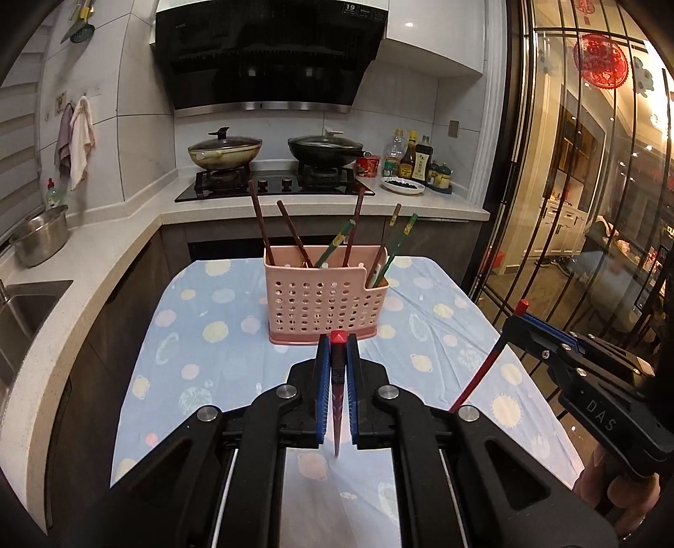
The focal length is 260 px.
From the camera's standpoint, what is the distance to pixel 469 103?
0.965m

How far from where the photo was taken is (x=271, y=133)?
1.148 meters

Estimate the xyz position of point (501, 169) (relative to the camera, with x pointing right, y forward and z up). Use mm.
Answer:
(742, 939, 471)

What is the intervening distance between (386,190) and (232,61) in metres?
0.900

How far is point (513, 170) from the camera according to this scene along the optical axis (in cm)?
90.2

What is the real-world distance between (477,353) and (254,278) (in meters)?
0.470

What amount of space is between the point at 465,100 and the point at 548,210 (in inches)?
81.57

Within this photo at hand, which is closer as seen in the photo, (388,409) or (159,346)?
(388,409)

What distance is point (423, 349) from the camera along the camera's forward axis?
0.419 metres

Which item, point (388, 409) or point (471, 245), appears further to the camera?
point (471, 245)

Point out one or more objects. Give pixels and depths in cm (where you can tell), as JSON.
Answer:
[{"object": "pink perforated utensil holder", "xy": [321, 302], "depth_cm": 36.8}, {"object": "steel bowl", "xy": [40, 236]}, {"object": "blue patterned cloth", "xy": [202, 337], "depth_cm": 38.4}, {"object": "kitchen counter", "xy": [105, 249]}, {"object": "red chopstick", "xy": [338, 405]}]

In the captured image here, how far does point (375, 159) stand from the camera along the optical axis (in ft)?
3.942

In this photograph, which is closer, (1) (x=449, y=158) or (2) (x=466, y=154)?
(2) (x=466, y=154)

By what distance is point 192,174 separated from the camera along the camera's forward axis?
3.748 ft

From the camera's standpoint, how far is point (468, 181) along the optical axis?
3.595 ft

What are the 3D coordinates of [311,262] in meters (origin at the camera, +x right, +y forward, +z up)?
(-0.039, 0.398, 0.017)

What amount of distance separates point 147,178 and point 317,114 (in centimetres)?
87.4

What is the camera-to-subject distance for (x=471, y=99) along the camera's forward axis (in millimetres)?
943
